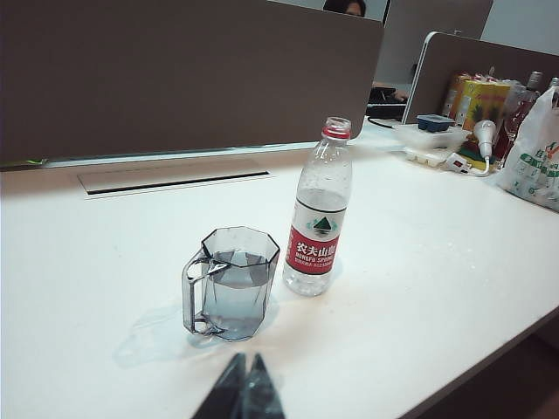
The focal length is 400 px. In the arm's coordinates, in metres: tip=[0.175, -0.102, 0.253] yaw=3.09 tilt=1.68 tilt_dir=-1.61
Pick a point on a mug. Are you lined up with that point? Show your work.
Mug: at (229, 283)
Spot straight below the gripper: below the image
Gap right in the image ≈ -0.036 m
Gap up in the image ≈ 0.262 m
Image right, in the arm's axes = (cos(yaw), sin(yaw)) = (cos(3.09), sin(3.09)) = (-0.999, 0.052)
Image up, in the arm's axes = (-sin(yaw), cos(yaw)) = (-0.052, -0.999)
Move = gap right × image right + gap up × image up = -0.036 × (-0.999, 0.052) + 0.262 × (-0.052, -0.999) = (0.022, -0.264) m
Goal = tip + move = (0.175, -0.102) + (0.022, -0.264) = (0.197, -0.366) m
Distance to move = √(0.022² + (-0.264)²) = 0.265 m
Lined up (within 0.02 m)? 0.265 ≥ 0.02, so no
